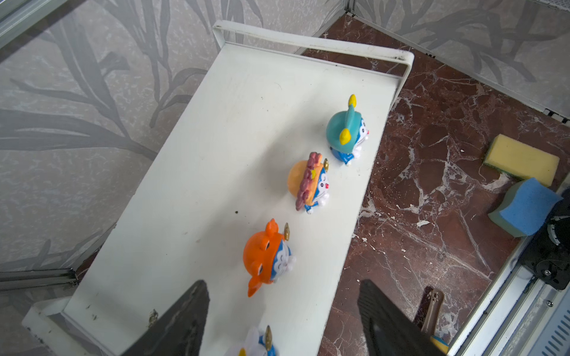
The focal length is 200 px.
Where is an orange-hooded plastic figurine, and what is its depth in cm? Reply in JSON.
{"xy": [268, 257], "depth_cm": 11.3}
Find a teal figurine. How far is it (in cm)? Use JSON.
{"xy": [347, 131], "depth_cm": 12.6}
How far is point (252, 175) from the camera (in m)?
0.179
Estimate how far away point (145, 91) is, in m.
0.438
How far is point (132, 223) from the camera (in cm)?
18.1
